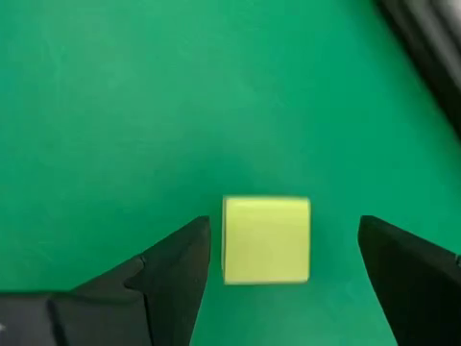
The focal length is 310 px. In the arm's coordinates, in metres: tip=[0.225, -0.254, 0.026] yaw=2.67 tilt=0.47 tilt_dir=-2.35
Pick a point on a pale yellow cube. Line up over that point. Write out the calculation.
Pale yellow cube: pixel (266, 239)
Where the gripper would land: (286, 228)
Error right in the image ~ -0.007 m
Error up in the image ~ -0.005 m
Image right, in the arm's axes = (cos(yaw), sin(yaw)) = (cos(2.67), sin(2.67)) = (-0.891, 0.454)
Image up, in the arm's axes = (-sin(yaw), cos(yaw)) = (-0.454, -0.891)
Move = error right * image right + error up * image up = -0.007 * (-0.891, 0.454) + (-0.005) * (-0.454, -0.891) = (0.009, 0.001) m
Goal = tip + move = (0.225, -0.254) + (0.009, 0.001) = (0.234, -0.253) m
Distance to move = sqrt(0.009**2 + 0.001**2) = 0.009 m
Already lined up (within 0.02 m)? 0.009 < 0.02, so yes
